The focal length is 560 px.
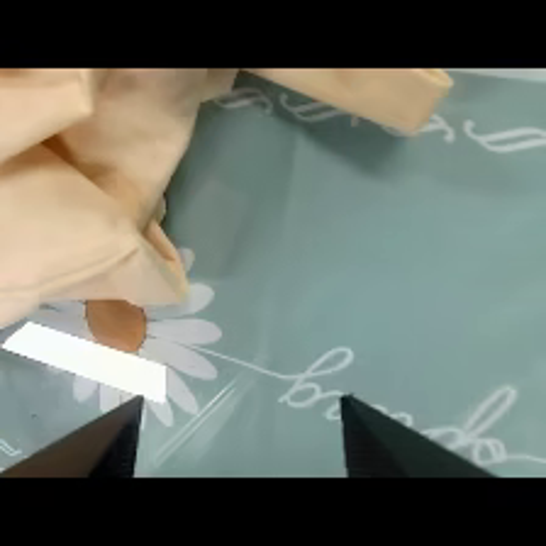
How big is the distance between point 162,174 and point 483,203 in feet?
0.404

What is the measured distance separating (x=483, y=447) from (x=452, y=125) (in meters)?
0.129

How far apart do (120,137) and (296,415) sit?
0.146m

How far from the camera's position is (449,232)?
212 millimetres

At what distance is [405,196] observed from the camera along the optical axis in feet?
0.702

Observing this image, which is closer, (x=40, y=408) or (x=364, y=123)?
(x=364, y=123)

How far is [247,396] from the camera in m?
0.272

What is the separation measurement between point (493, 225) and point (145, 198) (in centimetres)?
13.4

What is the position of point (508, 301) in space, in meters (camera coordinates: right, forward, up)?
(0.102, 0.211, 0.001)

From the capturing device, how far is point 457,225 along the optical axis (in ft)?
0.689

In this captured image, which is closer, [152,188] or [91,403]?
[152,188]

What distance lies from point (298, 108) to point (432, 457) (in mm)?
142

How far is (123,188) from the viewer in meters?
0.225

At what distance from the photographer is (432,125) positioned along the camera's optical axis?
0.203m

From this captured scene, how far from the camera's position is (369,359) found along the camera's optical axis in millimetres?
241

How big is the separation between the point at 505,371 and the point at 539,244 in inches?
2.00

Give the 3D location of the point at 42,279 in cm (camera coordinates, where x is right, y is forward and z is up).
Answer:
(-7.2, 20.8, 0.9)

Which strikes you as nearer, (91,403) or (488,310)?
(488,310)

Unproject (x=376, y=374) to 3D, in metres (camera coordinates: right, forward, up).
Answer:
(0.060, 0.241, -0.031)

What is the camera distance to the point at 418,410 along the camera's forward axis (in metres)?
0.238

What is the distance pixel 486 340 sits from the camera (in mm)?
218
